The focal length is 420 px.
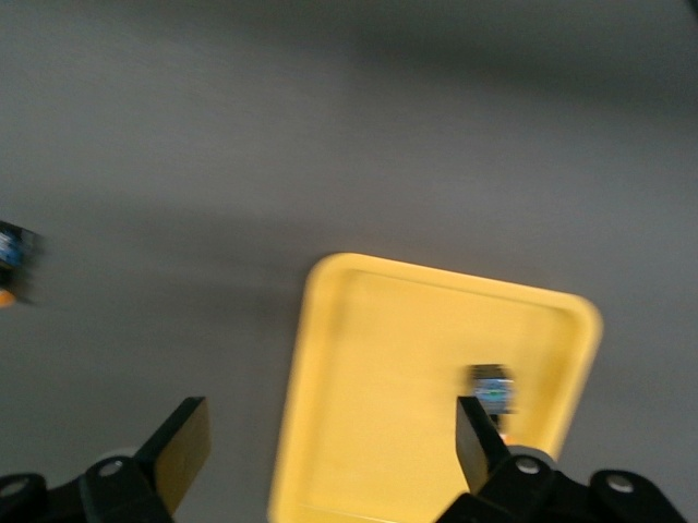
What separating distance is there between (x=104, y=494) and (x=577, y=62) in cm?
42.1

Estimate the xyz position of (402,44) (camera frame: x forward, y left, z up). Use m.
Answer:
(0.357, -0.043, 0.186)

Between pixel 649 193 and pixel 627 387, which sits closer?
pixel 649 193

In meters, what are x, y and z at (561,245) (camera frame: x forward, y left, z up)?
(0.392, -0.195, 0.016)

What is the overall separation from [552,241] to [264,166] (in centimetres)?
27.5

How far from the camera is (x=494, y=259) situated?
1.305ft

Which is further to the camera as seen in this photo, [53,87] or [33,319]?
[33,319]

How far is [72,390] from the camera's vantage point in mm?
456

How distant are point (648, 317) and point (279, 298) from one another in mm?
359

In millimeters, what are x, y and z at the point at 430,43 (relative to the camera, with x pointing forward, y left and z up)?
(355, -66, 187)

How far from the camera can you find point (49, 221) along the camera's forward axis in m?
0.41

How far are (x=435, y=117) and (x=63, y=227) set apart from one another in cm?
37.1

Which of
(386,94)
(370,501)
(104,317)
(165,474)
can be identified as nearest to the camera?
(165,474)

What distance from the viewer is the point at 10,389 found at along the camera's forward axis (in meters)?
0.46

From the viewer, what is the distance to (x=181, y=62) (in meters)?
0.37

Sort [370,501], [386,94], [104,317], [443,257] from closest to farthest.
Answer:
[386,94]
[443,257]
[104,317]
[370,501]

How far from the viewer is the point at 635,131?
0.36 metres

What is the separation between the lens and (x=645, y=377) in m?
0.42

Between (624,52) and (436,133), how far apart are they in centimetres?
16.6

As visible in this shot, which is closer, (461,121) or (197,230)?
(461,121)

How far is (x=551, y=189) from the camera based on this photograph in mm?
379

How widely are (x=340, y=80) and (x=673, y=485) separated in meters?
0.54

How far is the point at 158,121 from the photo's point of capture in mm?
382
